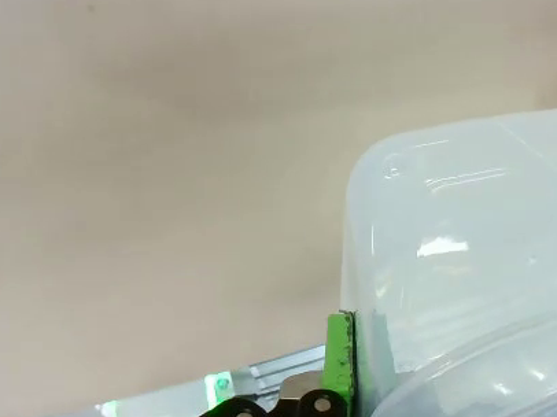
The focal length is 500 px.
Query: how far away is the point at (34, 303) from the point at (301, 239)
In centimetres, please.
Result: Just about 22.9 cm.
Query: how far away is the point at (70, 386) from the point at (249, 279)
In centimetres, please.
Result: Just about 22.1 cm.
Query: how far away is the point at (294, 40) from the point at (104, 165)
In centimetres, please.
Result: Just about 15.0 cm.
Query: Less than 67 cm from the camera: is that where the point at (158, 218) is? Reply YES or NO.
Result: YES
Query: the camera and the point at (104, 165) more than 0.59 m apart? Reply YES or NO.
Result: NO
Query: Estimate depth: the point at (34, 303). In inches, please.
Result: 14.9 in or so.
